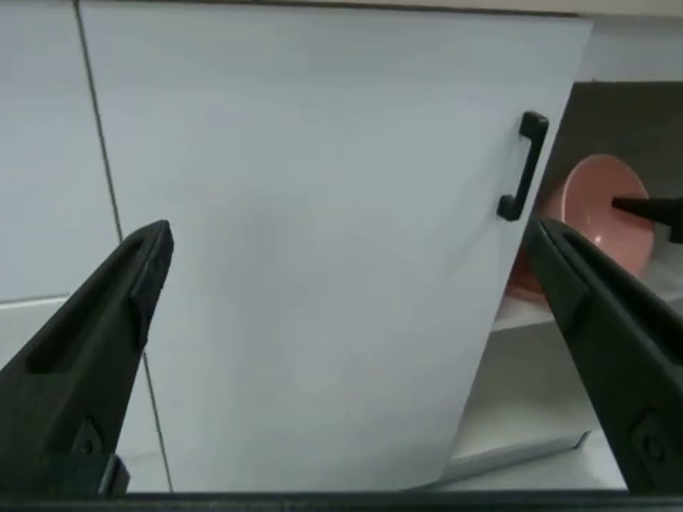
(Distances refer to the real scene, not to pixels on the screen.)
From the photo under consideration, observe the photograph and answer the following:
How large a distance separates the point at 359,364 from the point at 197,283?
207 mm

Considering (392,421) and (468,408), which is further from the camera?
(468,408)

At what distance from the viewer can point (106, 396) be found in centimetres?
8.6

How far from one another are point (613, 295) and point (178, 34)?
289 millimetres

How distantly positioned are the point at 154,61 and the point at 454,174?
10.09 inches

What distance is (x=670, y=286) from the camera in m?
0.704

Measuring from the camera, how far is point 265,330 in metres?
0.443

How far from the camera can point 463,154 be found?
0.411m

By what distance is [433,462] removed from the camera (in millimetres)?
680

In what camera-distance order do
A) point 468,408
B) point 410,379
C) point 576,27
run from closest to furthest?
point 576,27
point 410,379
point 468,408

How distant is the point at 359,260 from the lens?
43.5cm

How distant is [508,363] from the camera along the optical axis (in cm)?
89.7

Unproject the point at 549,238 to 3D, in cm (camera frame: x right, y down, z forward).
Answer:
(5.3, -0.4, 12.2)

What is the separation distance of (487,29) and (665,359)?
336mm

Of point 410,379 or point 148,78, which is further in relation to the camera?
point 410,379

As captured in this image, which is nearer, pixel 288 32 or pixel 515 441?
pixel 288 32

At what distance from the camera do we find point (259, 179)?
1.186 feet

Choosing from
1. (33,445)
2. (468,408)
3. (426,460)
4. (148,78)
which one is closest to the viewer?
(33,445)

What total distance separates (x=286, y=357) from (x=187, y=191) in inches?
7.99

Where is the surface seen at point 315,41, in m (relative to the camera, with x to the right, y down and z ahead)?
(-0.018, -0.145, 0.321)

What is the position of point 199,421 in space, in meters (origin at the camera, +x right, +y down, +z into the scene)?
(-0.146, 0.172, 0.479)

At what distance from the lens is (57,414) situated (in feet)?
0.226

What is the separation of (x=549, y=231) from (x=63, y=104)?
0.301 meters
